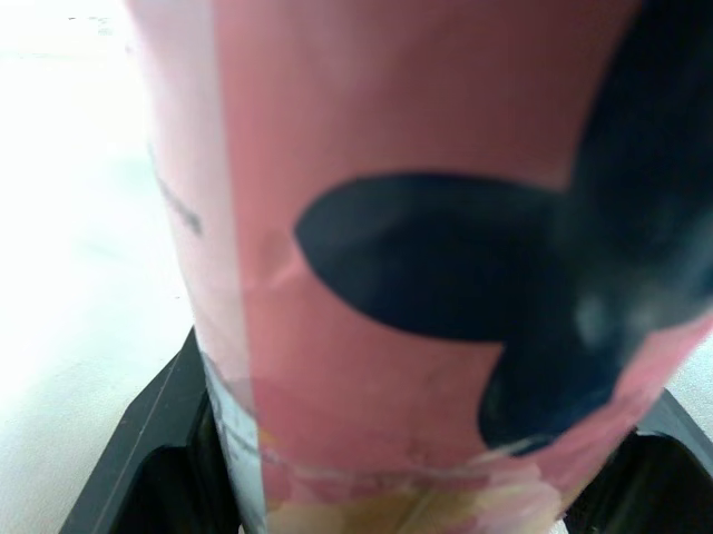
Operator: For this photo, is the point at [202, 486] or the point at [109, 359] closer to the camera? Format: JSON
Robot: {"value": "point at [202, 486]"}
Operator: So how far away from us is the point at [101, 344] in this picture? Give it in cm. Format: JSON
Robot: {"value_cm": 10.8}
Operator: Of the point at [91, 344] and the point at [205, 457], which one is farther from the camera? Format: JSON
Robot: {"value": "point at [91, 344]"}
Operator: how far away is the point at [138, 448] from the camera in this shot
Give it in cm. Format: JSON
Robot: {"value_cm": 5.8}
